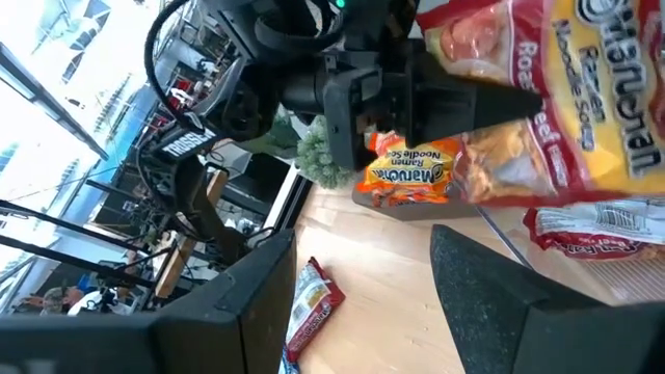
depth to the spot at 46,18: 414.4 cm
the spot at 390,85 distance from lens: 21.1 cm
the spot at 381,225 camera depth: 54.4 cm
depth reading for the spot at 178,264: 196.8 cm
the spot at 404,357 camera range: 39.7 cm
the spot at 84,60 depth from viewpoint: 446.1 cm
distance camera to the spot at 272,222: 89.1 cm
